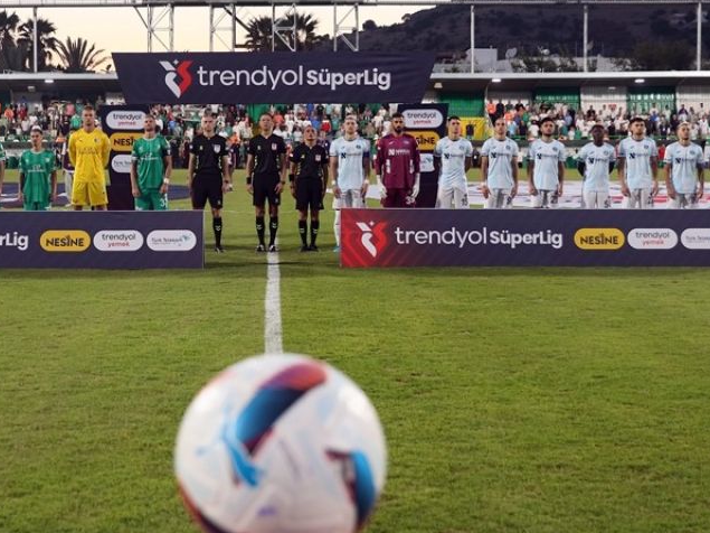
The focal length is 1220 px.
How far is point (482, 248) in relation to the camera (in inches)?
673

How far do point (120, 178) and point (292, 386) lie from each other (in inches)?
802

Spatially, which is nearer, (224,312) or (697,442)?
(697,442)

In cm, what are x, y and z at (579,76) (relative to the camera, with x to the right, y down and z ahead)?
(1107, -939, 6113)

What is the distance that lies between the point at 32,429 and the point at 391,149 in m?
12.4

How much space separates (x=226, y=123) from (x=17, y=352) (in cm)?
3517

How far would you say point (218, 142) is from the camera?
60.9ft

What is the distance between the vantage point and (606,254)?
56.7ft

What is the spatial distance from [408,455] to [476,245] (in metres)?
10.1

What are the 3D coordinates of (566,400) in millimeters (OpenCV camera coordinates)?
(1476, 936, 8730)

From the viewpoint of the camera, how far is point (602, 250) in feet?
56.7

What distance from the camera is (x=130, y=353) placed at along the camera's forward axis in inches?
405

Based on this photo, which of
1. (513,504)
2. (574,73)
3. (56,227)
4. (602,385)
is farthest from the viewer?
(574,73)

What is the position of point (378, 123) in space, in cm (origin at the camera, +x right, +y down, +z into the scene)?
(69, -424, 3628)

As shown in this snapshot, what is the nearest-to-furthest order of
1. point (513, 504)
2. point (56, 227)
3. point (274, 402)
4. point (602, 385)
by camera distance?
point (274, 402)
point (513, 504)
point (602, 385)
point (56, 227)

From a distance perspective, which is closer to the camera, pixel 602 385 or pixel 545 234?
pixel 602 385

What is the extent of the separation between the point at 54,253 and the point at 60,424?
30.0 ft

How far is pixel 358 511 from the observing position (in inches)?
76.1

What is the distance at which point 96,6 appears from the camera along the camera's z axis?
196 feet

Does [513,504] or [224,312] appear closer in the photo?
[513,504]

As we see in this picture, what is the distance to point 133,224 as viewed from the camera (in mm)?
16563

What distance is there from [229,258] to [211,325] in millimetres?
6383

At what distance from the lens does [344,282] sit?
15.2 meters
